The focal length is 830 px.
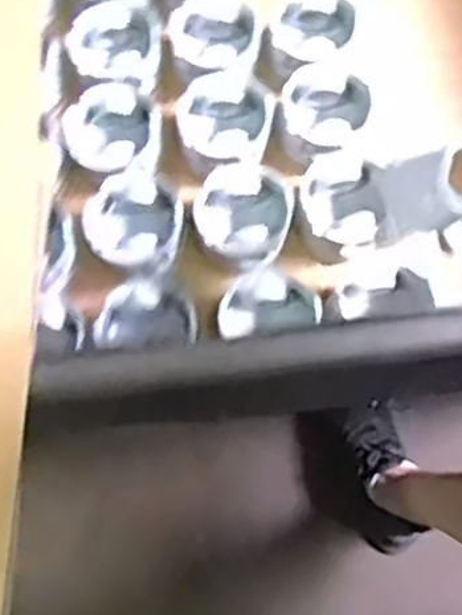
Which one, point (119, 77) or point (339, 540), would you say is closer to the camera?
point (119, 77)

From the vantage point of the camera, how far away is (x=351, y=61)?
84.1cm

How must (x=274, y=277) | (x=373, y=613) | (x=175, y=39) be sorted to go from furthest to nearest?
(x=373, y=613)
(x=175, y=39)
(x=274, y=277)

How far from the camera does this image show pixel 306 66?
840 millimetres

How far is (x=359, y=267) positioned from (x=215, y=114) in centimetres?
21.7

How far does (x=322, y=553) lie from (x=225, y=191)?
0.59 metres

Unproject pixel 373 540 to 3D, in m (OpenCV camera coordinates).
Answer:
(0.197, 0.319, 1.182)

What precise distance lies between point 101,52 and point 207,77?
13.2 cm

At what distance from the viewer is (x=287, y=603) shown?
115.6cm

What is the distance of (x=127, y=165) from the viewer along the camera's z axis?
0.83 metres

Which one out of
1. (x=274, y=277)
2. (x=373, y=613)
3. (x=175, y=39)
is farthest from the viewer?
(x=373, y=613)

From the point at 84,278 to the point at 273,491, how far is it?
491 millimetres

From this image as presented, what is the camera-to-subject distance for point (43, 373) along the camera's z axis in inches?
22.51

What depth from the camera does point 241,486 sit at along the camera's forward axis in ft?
3.96

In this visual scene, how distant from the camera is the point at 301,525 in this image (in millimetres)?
1186

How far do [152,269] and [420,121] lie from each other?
309mm

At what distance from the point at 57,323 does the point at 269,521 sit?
0.55 metres

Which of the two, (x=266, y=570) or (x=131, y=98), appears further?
(x=266, y=570)

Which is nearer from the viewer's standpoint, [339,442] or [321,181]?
[321,181]

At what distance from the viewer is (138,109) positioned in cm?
83.0

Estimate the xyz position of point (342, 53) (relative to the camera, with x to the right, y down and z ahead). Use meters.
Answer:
(0.115, -0.264, 0.843)

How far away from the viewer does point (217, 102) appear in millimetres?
834

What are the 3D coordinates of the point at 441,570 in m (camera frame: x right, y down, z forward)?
(0.285, 0.355, 1.170)
